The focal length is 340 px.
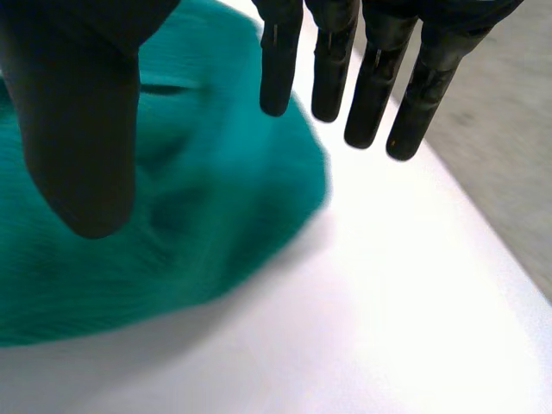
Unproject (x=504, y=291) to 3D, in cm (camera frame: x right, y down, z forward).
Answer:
(31.0, 11.8, 45.1)

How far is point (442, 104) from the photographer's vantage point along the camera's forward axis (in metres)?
0.59

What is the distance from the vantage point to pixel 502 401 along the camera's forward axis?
0.32 meters

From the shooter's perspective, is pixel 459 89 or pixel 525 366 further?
pixel 459 89

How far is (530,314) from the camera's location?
46.6 centimetres

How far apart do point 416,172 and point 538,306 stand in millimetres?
275

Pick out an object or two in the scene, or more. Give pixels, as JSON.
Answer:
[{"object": "towel", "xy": [172, 224]}]

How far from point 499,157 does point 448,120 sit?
103 millimetres

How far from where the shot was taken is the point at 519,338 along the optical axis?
1.311 ft

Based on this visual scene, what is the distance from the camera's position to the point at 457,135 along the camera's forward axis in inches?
22.93

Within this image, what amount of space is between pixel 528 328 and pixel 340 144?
0.34 m

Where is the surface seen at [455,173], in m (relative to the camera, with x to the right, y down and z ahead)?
(0.323, -0.054, 0.597)

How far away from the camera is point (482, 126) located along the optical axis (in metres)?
0.56

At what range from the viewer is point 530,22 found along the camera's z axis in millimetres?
492

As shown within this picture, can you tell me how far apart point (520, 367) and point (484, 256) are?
0.513 feet

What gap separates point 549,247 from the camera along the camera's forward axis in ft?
1.75
